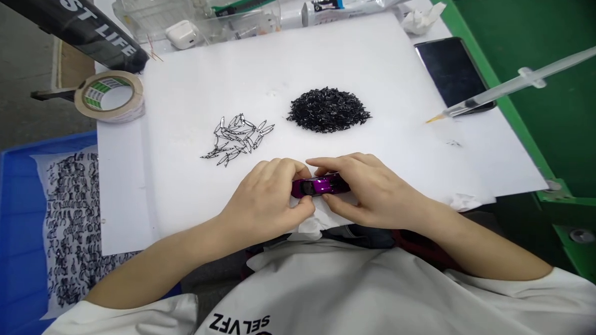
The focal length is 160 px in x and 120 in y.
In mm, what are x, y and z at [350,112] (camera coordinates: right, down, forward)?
(68, -94, 211)

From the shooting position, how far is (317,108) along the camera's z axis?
21.0 cm

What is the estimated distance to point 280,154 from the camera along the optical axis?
210 millimetres

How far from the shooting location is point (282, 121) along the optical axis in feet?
0.715

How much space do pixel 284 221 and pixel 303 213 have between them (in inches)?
0.92

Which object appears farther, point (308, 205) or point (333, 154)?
point (333, 154)

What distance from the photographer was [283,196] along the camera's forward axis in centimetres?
14.3

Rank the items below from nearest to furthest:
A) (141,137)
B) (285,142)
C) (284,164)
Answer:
(284,164)
(285,142)
(141,137)

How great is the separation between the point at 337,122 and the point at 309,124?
3.6 cm

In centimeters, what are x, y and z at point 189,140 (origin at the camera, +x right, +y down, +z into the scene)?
(-15.2, -5.0, 20.9)

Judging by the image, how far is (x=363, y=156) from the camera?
17.9 cm

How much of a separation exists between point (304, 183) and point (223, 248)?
11.5 cm

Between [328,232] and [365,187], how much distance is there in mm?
222

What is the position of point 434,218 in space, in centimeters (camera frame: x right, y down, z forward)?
(12.4, 6.2, 15.5)

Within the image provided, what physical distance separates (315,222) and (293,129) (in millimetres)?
161

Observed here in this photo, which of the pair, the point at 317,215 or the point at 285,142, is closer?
the point at 317,215

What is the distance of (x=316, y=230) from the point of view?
188 mm

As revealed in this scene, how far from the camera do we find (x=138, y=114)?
0.230 metres

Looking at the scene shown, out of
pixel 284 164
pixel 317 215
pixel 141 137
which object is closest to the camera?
pixel 284 164

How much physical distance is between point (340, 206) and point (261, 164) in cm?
10.3

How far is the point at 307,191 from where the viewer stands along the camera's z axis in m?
0.190

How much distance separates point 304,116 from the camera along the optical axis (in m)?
0.212

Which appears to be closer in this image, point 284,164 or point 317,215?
point 284,164
